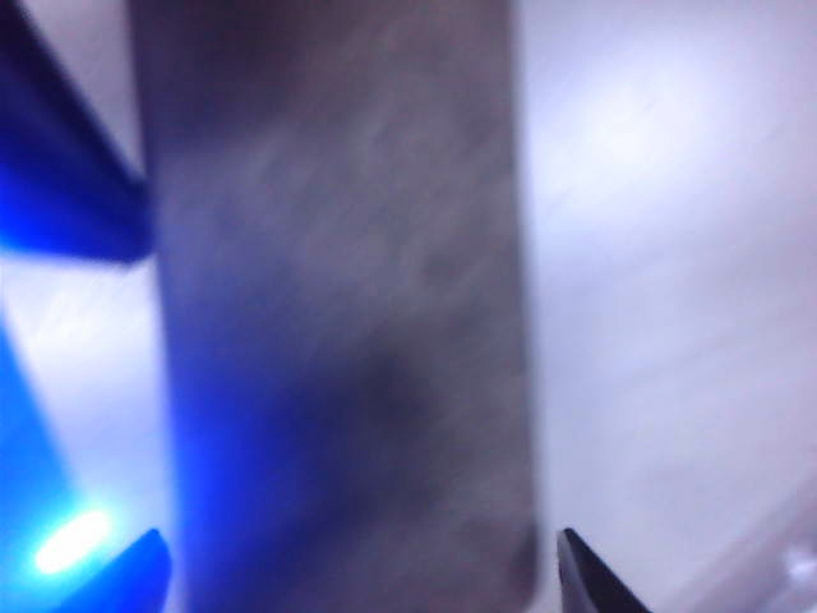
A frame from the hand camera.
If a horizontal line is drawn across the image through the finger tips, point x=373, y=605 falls below it.
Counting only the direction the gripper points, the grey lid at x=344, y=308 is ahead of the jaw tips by 2.2 inches.
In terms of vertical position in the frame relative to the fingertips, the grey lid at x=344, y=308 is further up.
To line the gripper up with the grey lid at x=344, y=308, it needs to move 0.4 inches left.
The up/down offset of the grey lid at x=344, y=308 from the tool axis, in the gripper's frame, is 0.3 inches up.
